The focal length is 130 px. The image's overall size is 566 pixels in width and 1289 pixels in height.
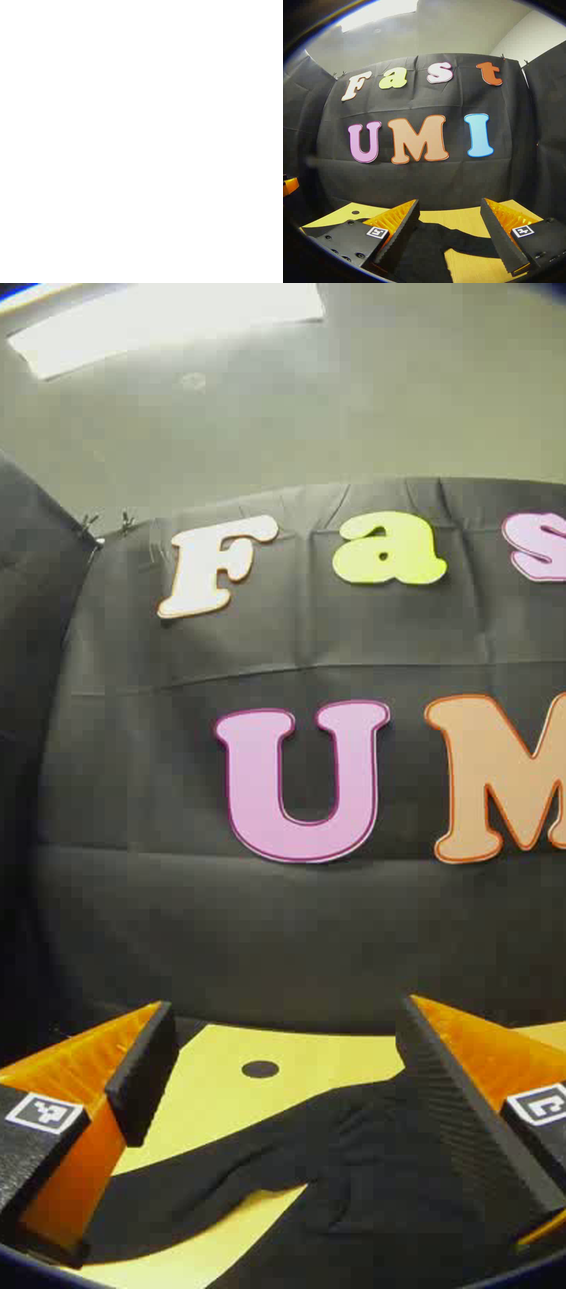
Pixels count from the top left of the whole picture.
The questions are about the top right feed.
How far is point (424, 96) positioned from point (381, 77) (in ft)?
1.44

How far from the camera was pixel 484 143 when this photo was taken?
2.379ft

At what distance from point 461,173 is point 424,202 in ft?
1.00

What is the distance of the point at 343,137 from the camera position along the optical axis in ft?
2.80

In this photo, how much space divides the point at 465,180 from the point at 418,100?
646 millimetres

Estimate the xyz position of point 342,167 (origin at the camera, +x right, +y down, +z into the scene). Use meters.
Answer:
(-0.622, 0.197, 0.801)

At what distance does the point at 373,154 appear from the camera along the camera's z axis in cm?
79.2

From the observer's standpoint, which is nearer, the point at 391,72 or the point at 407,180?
the point at 407,180

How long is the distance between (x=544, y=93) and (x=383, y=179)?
1.35 m

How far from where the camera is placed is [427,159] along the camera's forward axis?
74.3cm

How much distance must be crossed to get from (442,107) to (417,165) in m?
0.43

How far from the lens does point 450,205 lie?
677mm

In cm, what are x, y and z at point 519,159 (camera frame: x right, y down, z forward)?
(62.5, 12.4, 68.1)

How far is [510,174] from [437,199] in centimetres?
50.2

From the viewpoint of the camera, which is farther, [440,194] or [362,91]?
[362,91]

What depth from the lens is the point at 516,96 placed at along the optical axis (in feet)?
2.45

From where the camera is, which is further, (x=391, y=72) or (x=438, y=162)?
(x=391, y=72)

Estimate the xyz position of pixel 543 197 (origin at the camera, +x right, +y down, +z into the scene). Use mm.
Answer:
(899, 475, 584)

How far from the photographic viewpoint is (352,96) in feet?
3.01

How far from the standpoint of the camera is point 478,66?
2.747 feet

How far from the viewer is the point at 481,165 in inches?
27.52
